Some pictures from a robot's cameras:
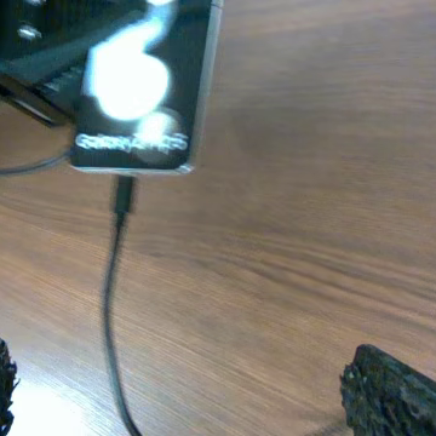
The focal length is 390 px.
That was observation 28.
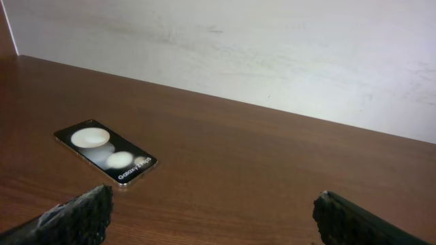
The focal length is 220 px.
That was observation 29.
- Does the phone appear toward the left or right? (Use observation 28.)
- Left.
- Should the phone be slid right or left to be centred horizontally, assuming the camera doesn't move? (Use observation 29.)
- Right.
